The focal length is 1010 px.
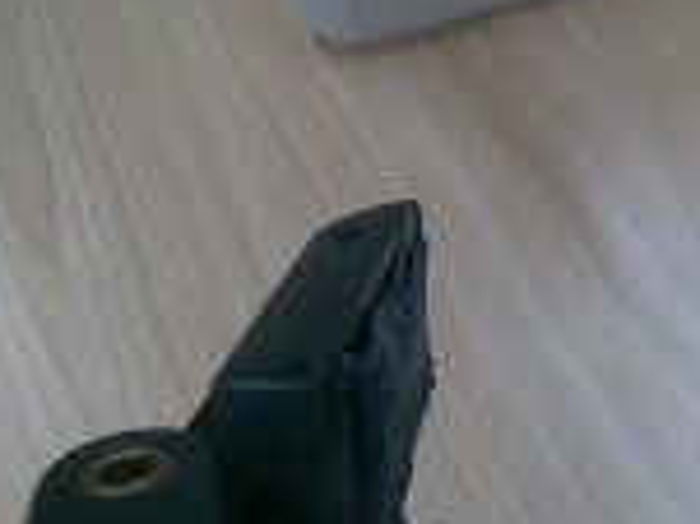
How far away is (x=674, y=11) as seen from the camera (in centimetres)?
25.4

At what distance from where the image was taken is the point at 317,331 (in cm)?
8.0

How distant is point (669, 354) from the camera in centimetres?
22.1

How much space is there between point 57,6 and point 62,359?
0.280ft

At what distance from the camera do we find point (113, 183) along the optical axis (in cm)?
23.7

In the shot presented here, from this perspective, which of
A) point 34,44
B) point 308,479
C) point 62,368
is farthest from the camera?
point 34,44

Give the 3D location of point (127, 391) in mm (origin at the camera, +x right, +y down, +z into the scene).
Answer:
(-43, 26, 221)

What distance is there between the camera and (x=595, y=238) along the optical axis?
231 mm

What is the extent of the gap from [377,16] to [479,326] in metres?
0.075

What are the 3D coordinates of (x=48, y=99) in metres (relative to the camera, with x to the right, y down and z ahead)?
(-0.065, -0.037, 0.245)

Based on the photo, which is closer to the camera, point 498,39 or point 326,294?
point 326,294

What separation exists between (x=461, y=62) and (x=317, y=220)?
0.054 meters

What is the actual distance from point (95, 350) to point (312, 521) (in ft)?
0.515

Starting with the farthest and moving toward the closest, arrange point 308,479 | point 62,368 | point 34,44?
point 34,44 → point 62,368 → point 308,479

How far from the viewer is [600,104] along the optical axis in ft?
0.801

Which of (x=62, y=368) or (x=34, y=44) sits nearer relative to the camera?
(x=62, y=368)

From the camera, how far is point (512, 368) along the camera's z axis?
8.71 inches

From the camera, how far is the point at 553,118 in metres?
0.243

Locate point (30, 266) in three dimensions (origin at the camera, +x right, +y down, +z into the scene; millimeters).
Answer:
(-64, 0, 230)

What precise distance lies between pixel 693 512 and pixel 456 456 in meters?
0.052

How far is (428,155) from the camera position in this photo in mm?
239
